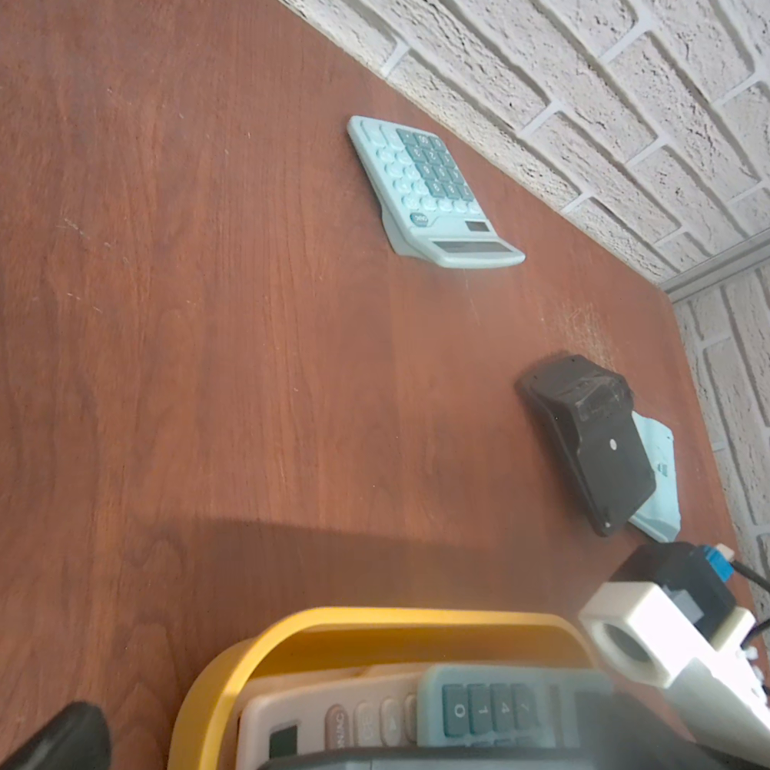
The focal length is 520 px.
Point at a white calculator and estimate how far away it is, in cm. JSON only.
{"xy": [436, 223], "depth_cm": 40.7}
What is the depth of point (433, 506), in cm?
34.9
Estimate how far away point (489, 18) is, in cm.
47.5
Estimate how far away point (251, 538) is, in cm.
26.2
